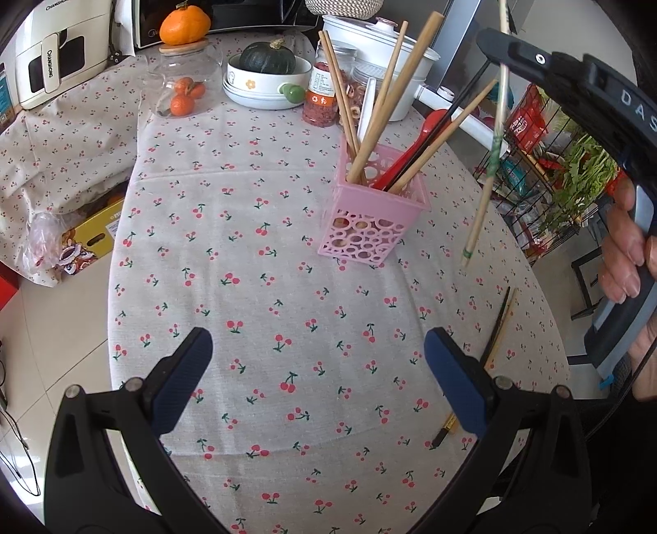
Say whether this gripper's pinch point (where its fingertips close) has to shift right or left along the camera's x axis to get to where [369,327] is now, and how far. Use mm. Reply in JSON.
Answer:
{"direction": "right", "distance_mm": 49}

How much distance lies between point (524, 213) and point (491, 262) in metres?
0.27

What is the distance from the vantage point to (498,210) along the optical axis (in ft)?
1.66

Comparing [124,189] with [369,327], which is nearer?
[369,327]

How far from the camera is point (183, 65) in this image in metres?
0.26

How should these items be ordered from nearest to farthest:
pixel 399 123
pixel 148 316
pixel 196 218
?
pixel 148 316 < pixel 196 218 < pixel 399 123

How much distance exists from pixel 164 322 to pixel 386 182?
0.24 m

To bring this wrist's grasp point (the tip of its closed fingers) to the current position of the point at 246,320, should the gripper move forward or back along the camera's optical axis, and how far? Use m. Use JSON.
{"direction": "forward", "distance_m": 0.077}

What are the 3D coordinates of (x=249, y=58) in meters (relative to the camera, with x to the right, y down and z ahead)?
(-0.112, -0.329, 0.307)

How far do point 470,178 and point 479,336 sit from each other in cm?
32.3

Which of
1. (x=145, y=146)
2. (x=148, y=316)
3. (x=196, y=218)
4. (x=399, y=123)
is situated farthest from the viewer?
(x=399, y=123)

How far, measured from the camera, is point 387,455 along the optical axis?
16.4cm

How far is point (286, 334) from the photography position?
208 mm

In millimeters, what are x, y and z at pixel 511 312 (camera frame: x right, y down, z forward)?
(270, 75, 268)

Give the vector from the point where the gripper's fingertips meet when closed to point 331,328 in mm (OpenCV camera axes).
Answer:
(13, 28, 90)

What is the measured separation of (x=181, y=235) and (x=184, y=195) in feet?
0.18

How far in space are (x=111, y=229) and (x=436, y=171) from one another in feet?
2.33

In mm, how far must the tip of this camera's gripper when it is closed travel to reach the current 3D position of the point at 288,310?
94

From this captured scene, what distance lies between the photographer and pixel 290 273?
23.9cm

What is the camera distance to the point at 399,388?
0.20 meters

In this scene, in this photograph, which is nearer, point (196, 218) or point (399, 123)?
point (196, 218)

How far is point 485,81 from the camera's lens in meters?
0.76

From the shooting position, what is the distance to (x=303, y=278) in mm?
240

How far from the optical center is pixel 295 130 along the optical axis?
14.18 inches

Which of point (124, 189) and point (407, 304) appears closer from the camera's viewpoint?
point (407, 304)

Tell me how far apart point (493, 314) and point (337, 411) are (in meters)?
0.23

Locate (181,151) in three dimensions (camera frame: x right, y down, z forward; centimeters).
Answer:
(-18.5, -14.6, 28.7)
